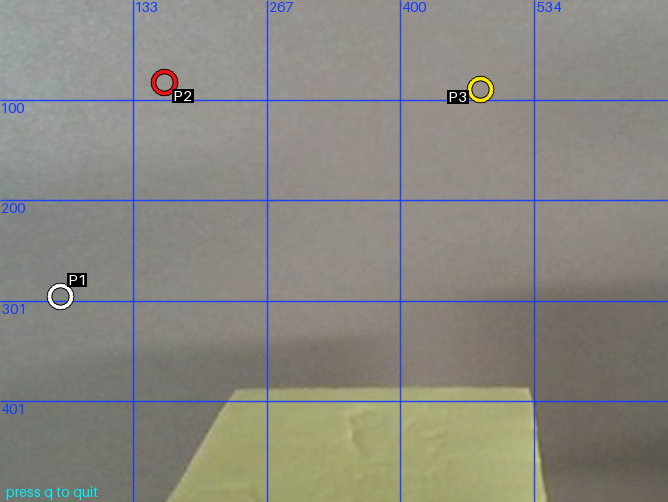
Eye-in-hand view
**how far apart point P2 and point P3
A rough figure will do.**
Approximately 0.09m.

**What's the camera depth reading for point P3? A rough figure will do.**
Approximately 0.25m.

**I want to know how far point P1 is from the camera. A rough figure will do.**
Approximately 0.28m.

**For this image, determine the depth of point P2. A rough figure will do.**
Approximately 0.26m.

